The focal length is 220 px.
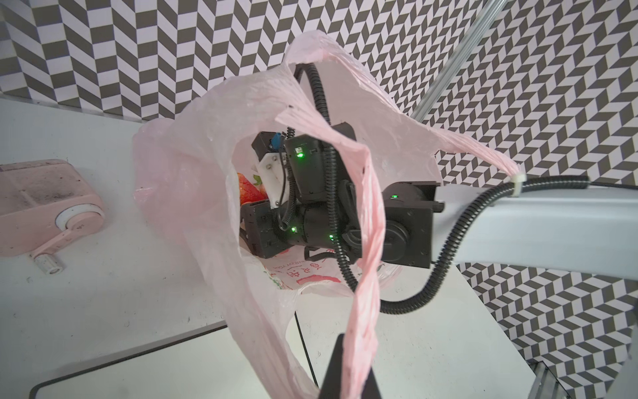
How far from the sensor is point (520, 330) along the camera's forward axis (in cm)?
59.7

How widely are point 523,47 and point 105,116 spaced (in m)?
0.91

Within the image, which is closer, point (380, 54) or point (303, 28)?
point (303, 28)

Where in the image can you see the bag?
(193, 173)

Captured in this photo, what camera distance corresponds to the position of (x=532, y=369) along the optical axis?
55.9cm

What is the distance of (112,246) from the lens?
0.27 metres

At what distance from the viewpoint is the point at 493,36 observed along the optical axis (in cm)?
60.0

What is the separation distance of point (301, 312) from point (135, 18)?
18.62 inches

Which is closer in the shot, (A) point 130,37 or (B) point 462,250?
(B) point 462,250

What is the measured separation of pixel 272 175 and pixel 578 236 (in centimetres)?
29.5

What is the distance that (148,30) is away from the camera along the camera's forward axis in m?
0.34

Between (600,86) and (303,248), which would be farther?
(600,86)

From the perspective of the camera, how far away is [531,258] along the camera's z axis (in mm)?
163

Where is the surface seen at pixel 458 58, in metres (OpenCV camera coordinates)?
(0.348, -0.433, 0.652)

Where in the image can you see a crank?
(64, 236)

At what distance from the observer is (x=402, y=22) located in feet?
1.69

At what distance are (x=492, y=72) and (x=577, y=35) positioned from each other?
15.8 centimetres

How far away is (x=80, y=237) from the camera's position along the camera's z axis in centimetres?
25.2

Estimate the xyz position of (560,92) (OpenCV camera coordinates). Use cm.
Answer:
(51.0, -26.9, 51.6)
